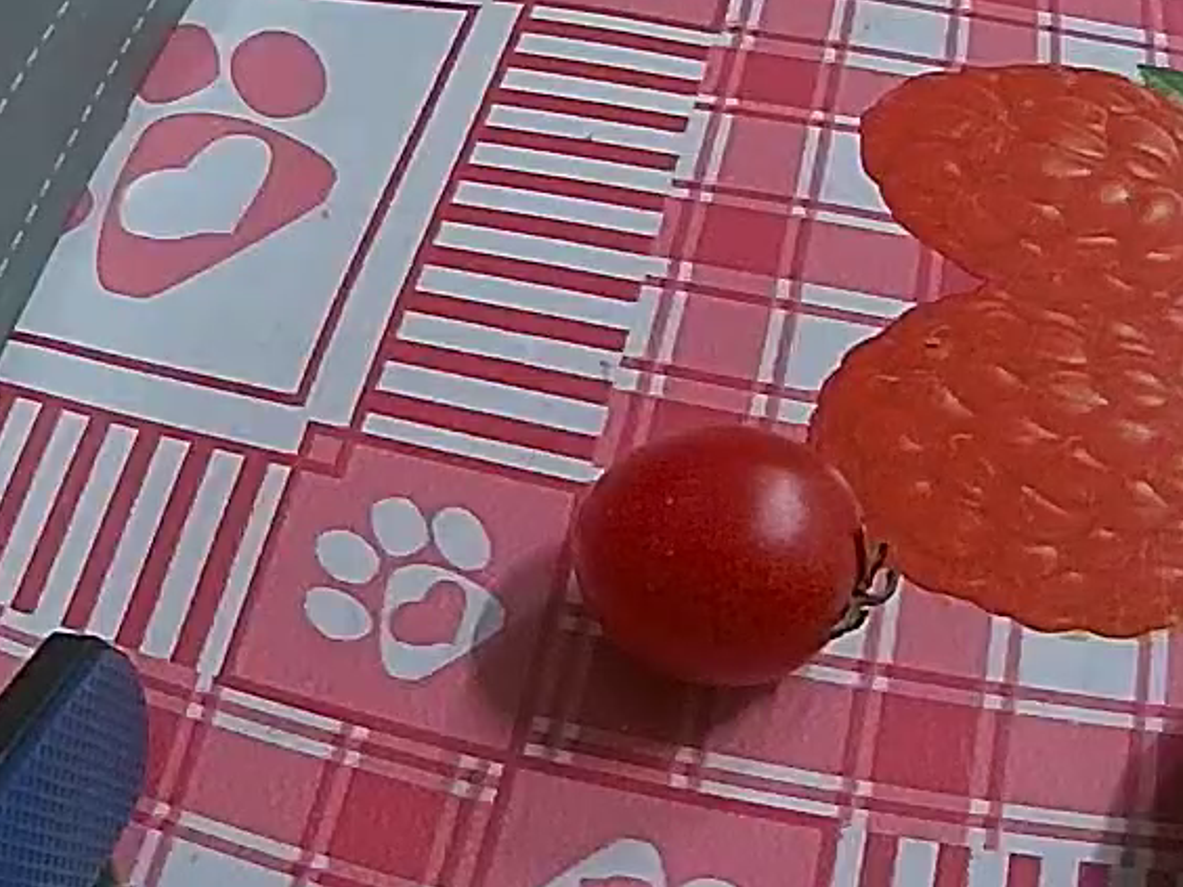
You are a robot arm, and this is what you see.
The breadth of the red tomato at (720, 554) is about 2.3 cm.
